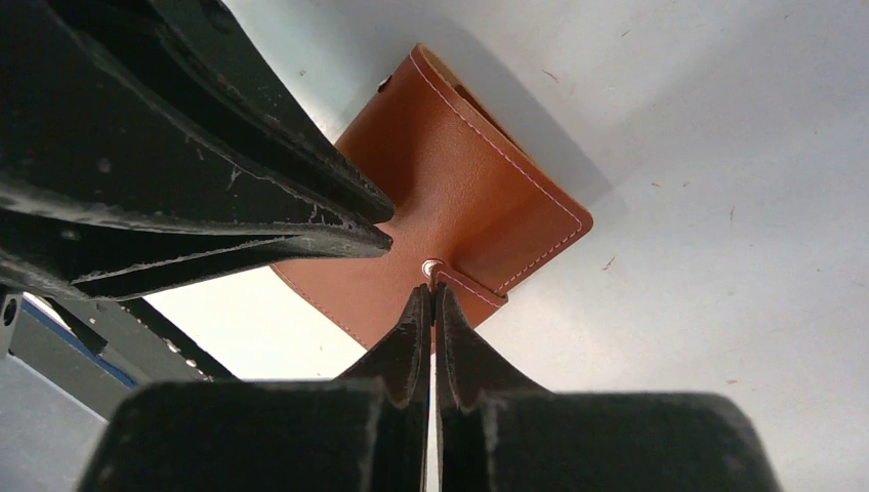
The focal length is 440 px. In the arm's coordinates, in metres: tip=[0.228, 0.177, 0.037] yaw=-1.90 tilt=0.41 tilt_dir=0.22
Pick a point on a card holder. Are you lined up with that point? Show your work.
Card holder: pixel (487, 219)
Where the gripper would land: (438, 283)
Error right in the image ~ 0.015 m
Error up in the image ~ 0.024 m
Image right, in the arm's axes = (cos(yaw), sin(yaw)) = (cos(-1.90), sin(-1.90)) = (-0.323, -0.946)
Image up, in the arm's axes = (-sin(yaw), cos(yaw)) = (0.946, -0.323)
Move = error right * image right + error up * image up = 0.015 * (-0.323, -0.946) + 0.024 * (0.946, -0.323) = (0.018, -0.022) m
New position = tip + move = (0.228, 0.177) + (0.018, -0.022) = (0.246, 0.155) m
Length of the move = sqrt(0.018**2 + (-0.022)**2) = 0.028 m
Lined up (within 0.02 m)? 0.028 >= 0.02, so no
